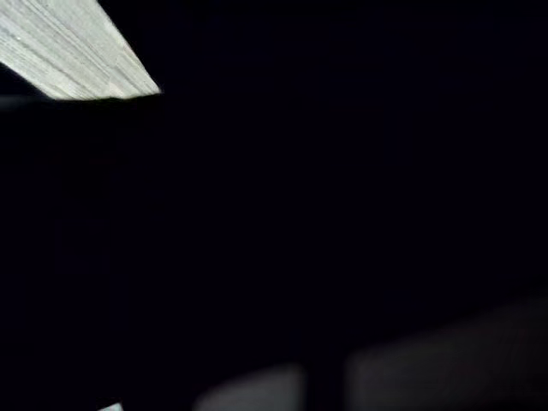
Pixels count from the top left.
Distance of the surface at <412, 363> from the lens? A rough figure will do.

6cm.

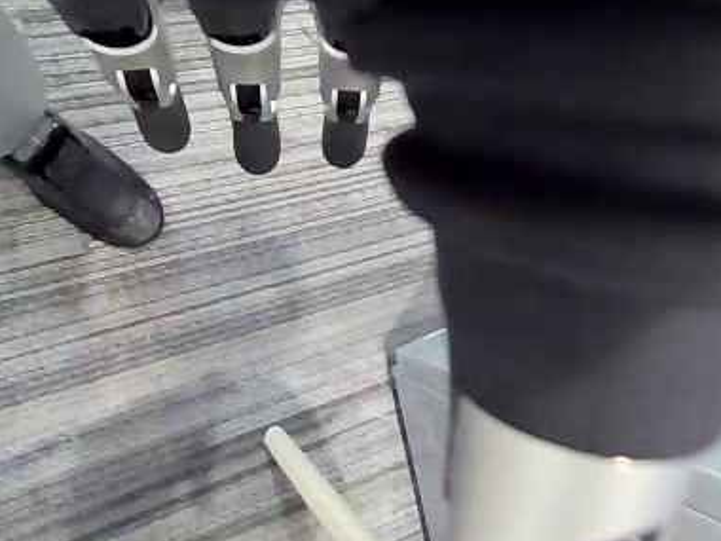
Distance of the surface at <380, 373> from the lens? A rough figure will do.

64cm.

